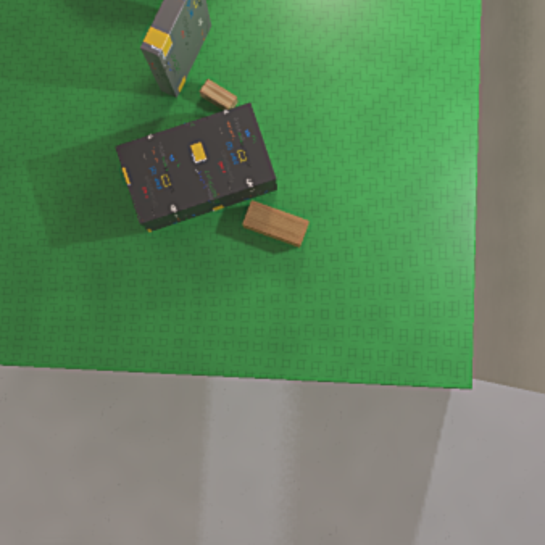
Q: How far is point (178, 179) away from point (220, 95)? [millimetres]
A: 138
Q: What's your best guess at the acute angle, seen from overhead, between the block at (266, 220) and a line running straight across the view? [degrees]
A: 20
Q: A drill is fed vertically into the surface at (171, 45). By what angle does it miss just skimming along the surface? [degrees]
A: 1
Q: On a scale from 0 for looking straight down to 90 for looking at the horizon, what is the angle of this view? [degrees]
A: 5
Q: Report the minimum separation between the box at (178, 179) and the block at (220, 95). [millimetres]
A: 15
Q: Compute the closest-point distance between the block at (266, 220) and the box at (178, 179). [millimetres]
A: 7
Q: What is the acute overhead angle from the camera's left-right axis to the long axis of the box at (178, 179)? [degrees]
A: 18
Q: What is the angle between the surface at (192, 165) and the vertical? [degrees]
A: 90
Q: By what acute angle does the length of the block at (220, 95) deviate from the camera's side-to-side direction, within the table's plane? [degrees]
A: 32
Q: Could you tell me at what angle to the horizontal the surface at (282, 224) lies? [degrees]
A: 0
